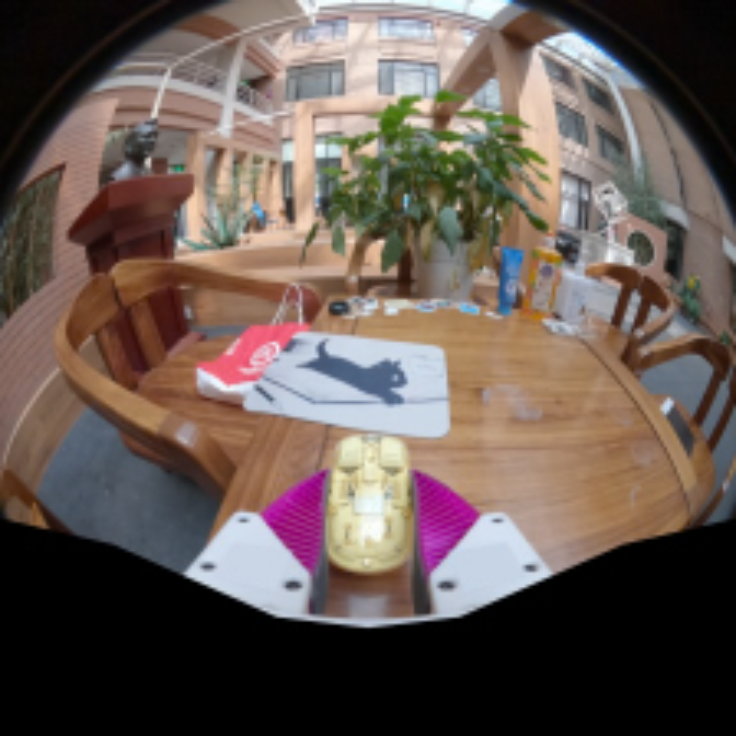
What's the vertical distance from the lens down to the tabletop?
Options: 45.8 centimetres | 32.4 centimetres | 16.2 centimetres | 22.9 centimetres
22.9 centimetres
